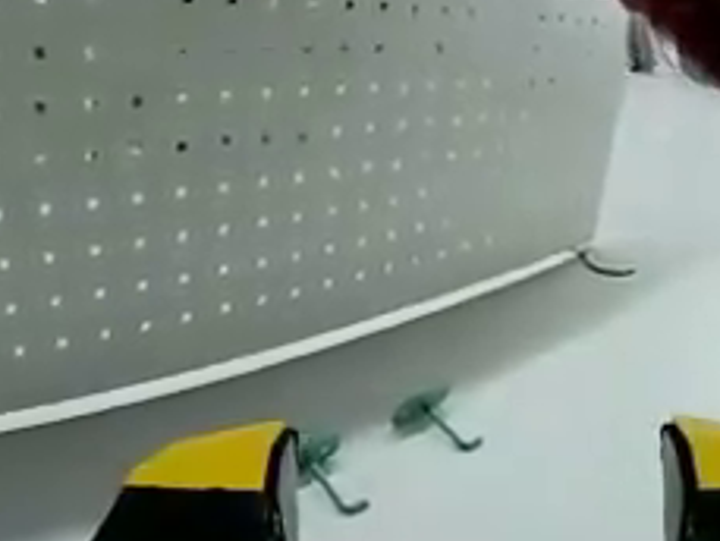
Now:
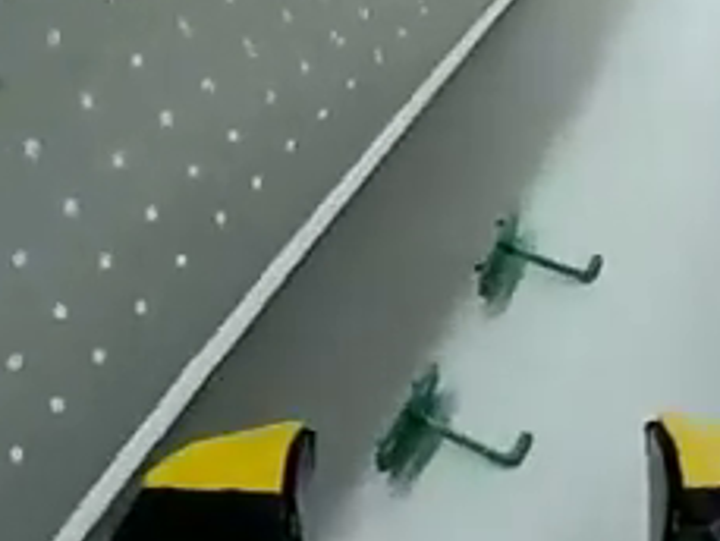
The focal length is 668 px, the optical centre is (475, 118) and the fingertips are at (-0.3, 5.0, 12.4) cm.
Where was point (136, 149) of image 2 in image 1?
[196, 236]
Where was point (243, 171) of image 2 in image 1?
[256, 288]
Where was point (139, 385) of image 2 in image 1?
[119, 367]
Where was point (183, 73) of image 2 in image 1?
[251, 209]
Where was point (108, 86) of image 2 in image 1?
[199, 191]
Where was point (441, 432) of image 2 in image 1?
[318, 476]
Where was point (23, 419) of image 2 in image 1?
[37, 335]
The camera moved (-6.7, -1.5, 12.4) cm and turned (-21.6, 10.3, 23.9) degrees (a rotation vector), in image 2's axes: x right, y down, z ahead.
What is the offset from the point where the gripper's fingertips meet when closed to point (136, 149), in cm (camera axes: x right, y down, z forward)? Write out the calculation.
In image 1: (196, 236)
Lens distortion: too large to triangulate
Estimated depth ≈ 21.8 cm
Right of the camera ≈ -12.2 cm
Down from the camera ≈ 1.1 cm
Offset = (right, down, depth) − fingertips = (-12.2, 1.1, 21.8) − (-0.3, 5.0, 12.4) = (-11.9, -3.9, 9.4) cm
Between the fingers? no
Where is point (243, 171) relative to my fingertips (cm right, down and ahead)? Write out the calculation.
In image 1: (256, 288)
Lens distortion: too large to triangulate
Estimated depth ≈ 26.8 cm
Right of the camera ≈ -9.7 cm
Down from the camera ≈ 2.2 cm
Offset = (right, down, depth) − fingertips = (-9.7, 2.2, 26.8) − (-0.3, 5.0, 12.4) = (-9.4, -2.8, 14.4) cm
Between the fingers? no
